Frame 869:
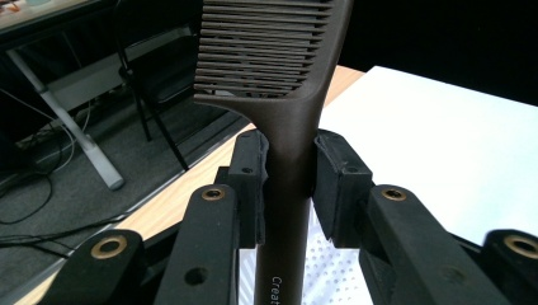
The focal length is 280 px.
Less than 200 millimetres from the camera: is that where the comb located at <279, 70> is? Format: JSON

{"estimate": true}

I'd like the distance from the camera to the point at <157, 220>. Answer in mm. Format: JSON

{"estimate_mm": 360}

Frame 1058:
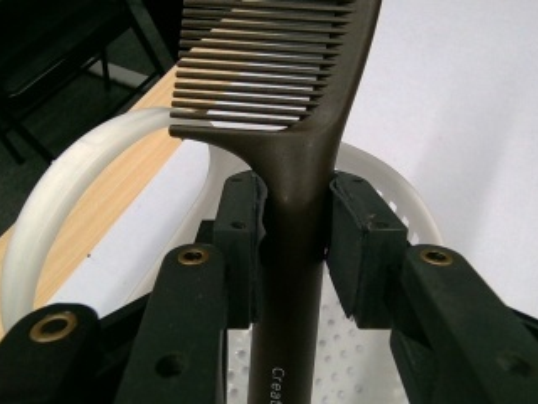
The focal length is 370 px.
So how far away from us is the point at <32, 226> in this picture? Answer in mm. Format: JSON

{"estimate_mm": 78}

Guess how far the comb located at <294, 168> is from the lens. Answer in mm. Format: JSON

{"estimate_mm": 96}

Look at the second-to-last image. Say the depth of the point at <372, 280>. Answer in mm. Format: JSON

{"estimate_mm": 74}

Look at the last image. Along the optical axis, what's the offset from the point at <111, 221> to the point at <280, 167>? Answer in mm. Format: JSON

{"estimate_mm": -158}

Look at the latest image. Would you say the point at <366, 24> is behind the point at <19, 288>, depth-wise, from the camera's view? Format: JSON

{"estimate": true}

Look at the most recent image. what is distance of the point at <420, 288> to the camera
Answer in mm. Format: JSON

{"estimate_mm": 66}

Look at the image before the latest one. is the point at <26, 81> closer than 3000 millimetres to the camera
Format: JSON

{"estimate": true}

